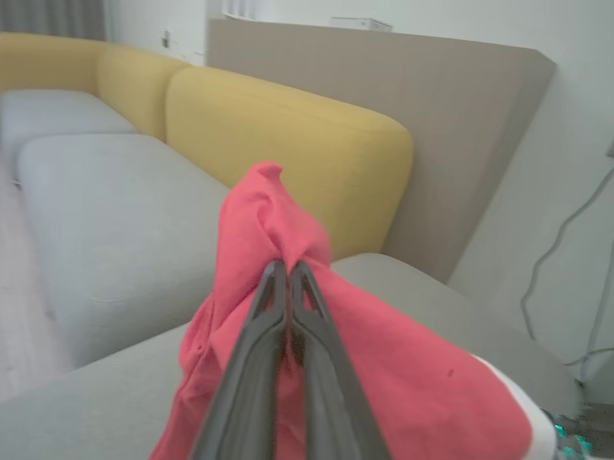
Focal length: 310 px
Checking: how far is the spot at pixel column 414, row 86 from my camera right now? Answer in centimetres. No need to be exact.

~94 centimetres.

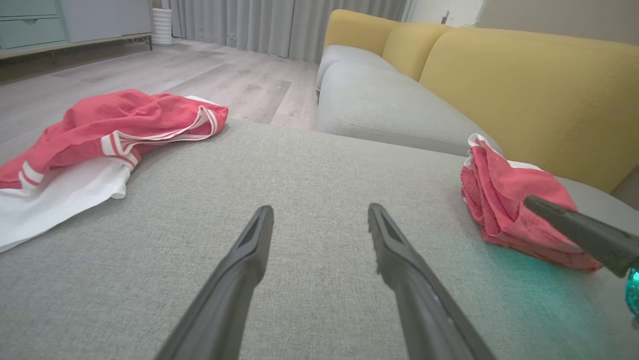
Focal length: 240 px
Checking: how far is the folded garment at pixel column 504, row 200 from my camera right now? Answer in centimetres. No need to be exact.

~26 centimetres.

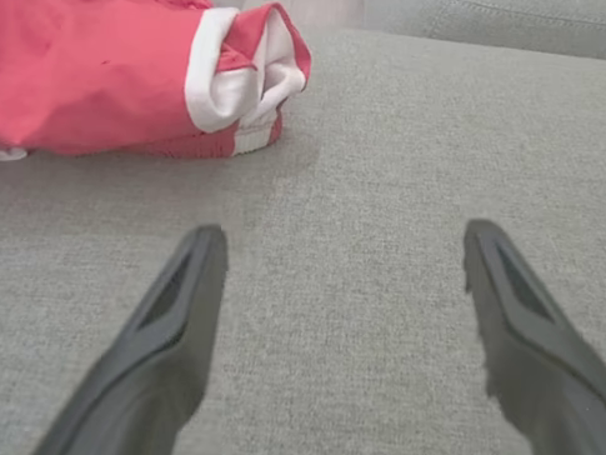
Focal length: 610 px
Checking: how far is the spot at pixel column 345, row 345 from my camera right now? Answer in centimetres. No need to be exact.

~22 centimetres.

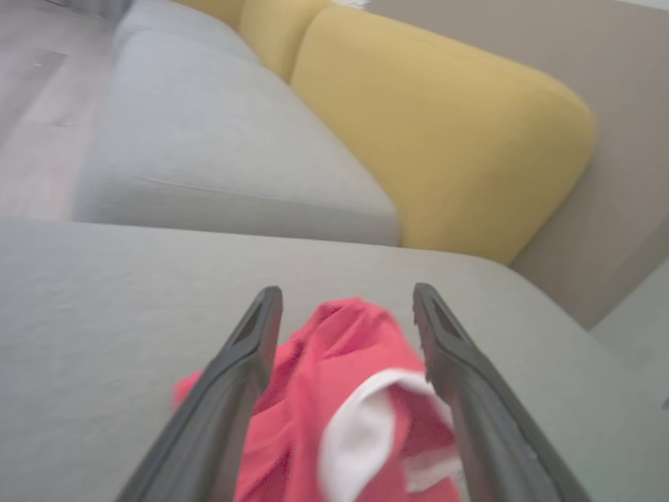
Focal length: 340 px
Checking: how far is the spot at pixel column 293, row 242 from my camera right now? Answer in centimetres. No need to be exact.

~40 centimetres.

